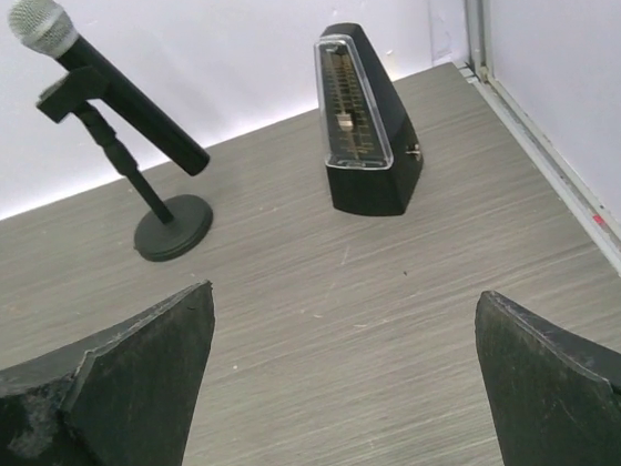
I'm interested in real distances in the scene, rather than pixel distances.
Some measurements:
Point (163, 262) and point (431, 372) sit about 37 cm from each other.
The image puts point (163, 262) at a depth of 62 cm.
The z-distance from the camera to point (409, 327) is 45 cm.
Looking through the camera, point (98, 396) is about 9 cm away.
